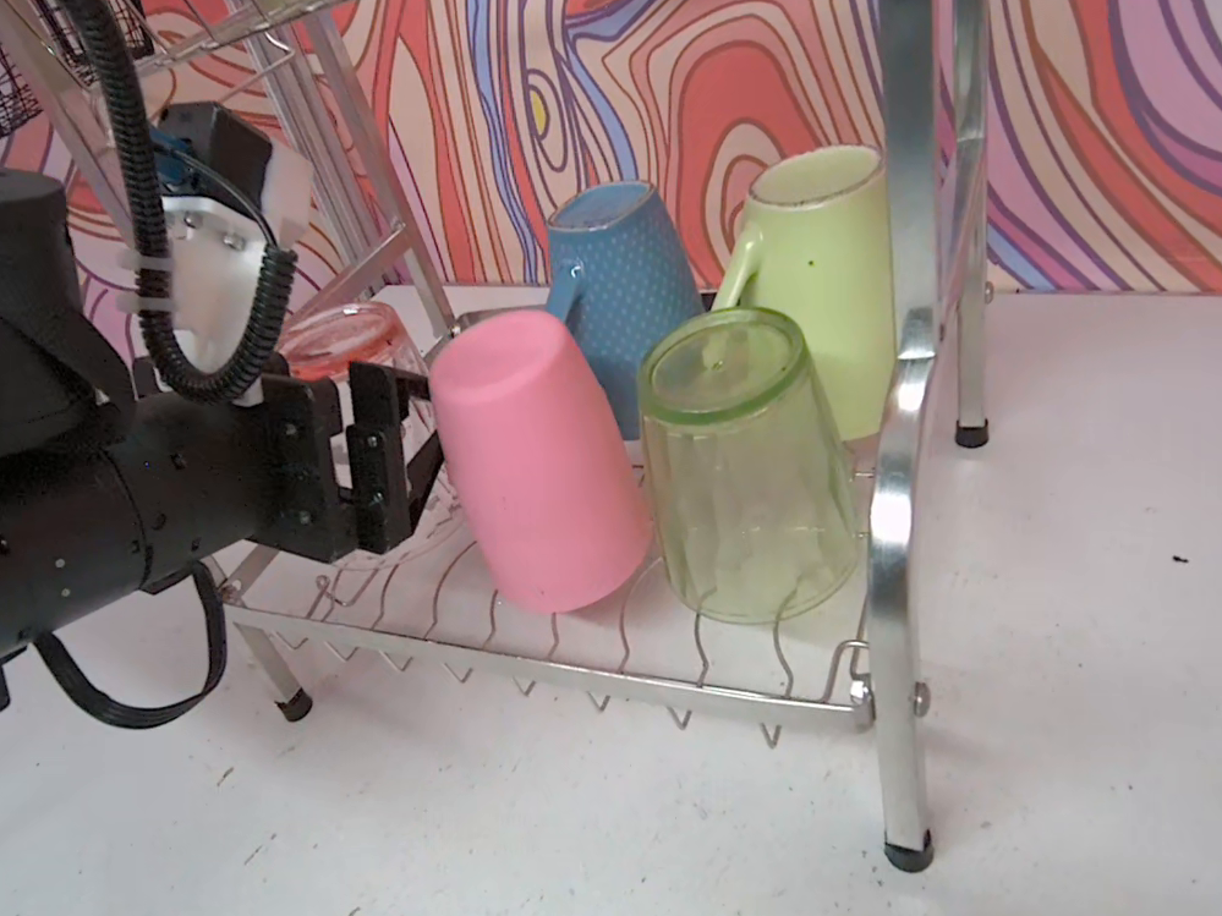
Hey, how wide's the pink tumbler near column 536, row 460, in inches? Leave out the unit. 2.8
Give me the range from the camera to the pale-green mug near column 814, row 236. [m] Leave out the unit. 0.334
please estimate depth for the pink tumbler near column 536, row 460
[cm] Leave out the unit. 31.9
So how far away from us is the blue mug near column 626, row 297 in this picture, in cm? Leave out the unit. 39.0
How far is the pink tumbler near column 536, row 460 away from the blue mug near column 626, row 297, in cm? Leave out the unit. 11.3
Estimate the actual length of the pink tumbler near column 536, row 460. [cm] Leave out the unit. 12.0
